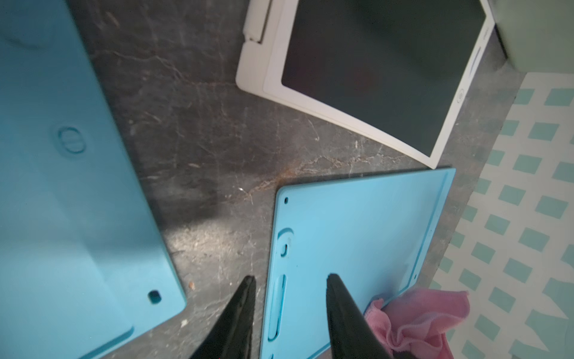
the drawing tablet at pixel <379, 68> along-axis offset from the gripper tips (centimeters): 9.5
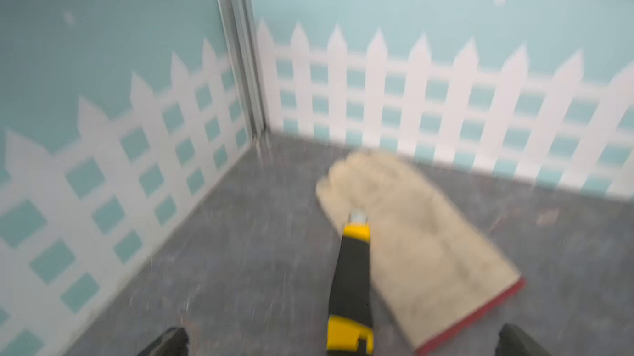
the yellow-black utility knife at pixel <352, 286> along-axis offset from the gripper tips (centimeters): 14.5
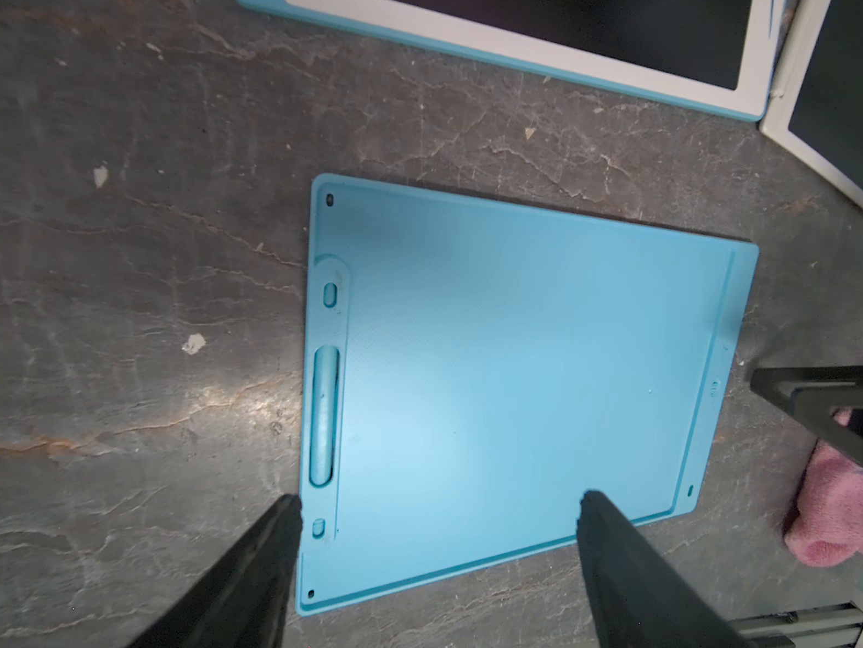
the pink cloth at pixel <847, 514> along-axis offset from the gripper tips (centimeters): 14.8
